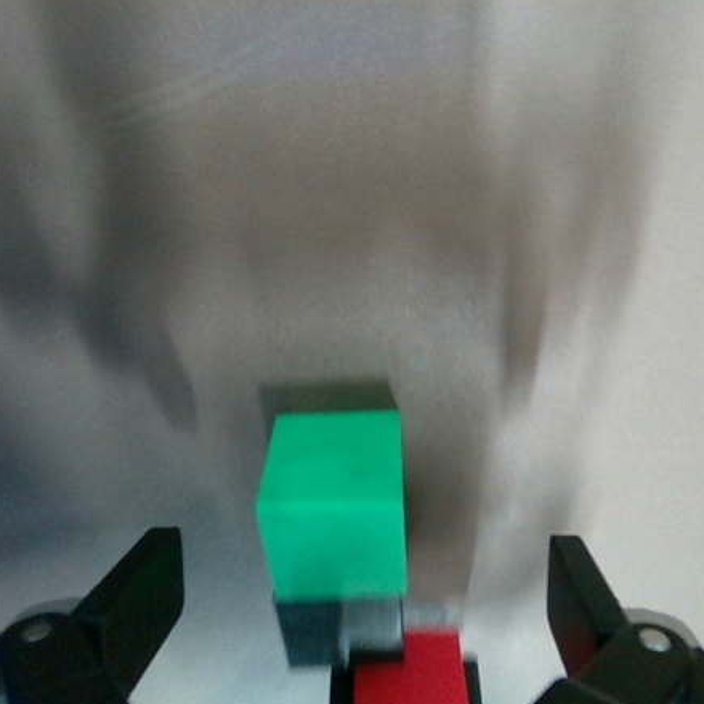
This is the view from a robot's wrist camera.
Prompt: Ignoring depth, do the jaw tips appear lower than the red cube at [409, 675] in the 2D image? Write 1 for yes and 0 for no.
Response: 0.

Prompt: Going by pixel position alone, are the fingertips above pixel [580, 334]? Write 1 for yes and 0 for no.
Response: 0.

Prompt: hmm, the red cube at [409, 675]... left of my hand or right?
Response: Right.

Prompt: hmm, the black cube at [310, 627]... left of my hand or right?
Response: Left.

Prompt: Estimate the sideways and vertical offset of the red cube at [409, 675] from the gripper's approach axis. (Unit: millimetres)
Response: 11 millimetres right and 35 millimetres down.

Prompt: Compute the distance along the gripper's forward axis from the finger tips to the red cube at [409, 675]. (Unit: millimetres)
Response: 8 millimetres.

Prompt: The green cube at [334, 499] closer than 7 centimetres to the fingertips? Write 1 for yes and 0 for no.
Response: 1

